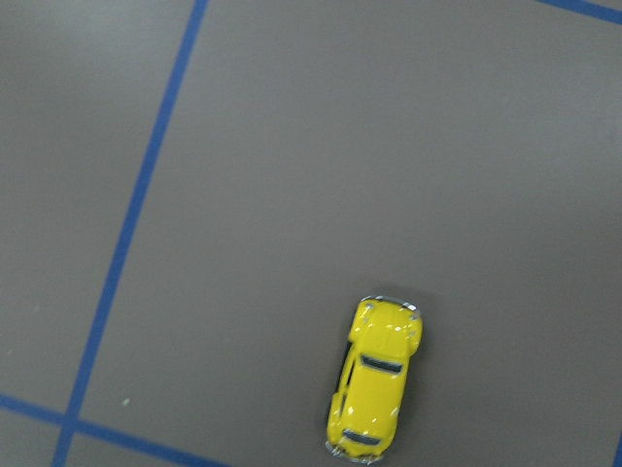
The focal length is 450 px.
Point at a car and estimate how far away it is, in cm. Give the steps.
Position in the image: (387, 325)
Endpoints: (342, 371), (403, 387)
Apparent size = √((403 - 342)² + (387 - 371)²) = 63 px
Actual size ≈ 4.1 cm
Distance = focal length · actual size / apparent size = 450 · 4.1 / 63 = 29.3 cm
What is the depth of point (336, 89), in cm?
31.1
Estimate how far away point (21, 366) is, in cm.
31.4
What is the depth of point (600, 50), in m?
0.312
